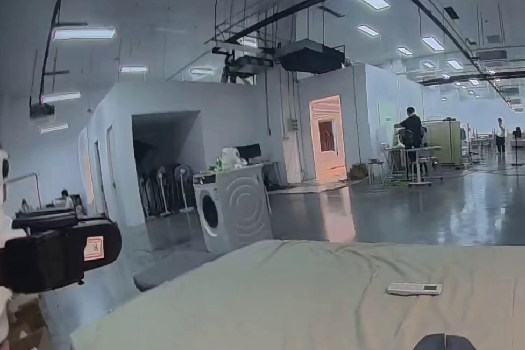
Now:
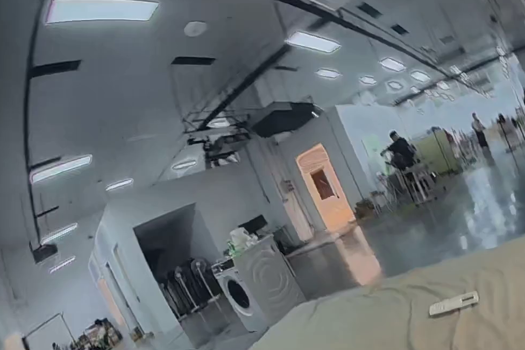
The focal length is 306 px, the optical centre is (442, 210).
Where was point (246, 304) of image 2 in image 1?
[214, 224]
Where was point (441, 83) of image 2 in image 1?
[473, 78]
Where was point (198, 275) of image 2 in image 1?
[178, 181]
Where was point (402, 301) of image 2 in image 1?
[365, 269]
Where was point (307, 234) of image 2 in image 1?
[296, 178]
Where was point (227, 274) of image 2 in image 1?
[205, 189]
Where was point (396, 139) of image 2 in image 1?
[411, 116]
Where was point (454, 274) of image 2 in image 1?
[424, 260]
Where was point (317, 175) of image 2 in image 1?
[324, 124]
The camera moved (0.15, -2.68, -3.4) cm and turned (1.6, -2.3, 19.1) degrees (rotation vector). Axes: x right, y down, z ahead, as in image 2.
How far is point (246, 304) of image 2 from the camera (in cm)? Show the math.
Match in image 1: (214, 224)
Lens distortion: too large to triangulate
Estimated depth ≈ 257.5 cm
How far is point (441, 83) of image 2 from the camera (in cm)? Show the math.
Match in image 1: (473, 78)
Lens distortion: too large to triangulate
Estimated depth ≈ 721.5 cm
